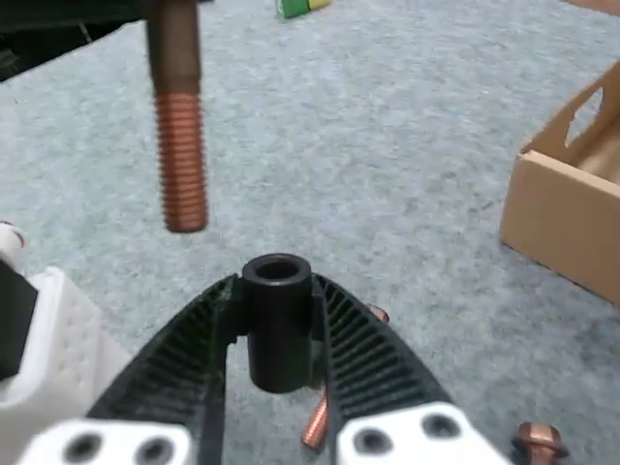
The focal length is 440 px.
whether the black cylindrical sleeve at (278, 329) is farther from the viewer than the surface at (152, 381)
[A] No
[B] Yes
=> [B] Yes
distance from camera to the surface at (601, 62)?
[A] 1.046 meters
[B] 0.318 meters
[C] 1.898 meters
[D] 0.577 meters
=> [B] 0.318 meters
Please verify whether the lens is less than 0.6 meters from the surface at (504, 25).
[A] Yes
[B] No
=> [A] Yes
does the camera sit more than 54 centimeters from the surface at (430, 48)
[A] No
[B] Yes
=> [A] No
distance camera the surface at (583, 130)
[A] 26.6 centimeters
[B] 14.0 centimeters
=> [A] 26.6 centimeters
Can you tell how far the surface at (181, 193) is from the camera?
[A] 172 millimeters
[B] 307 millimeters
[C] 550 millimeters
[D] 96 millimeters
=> [D] 96 millimeters
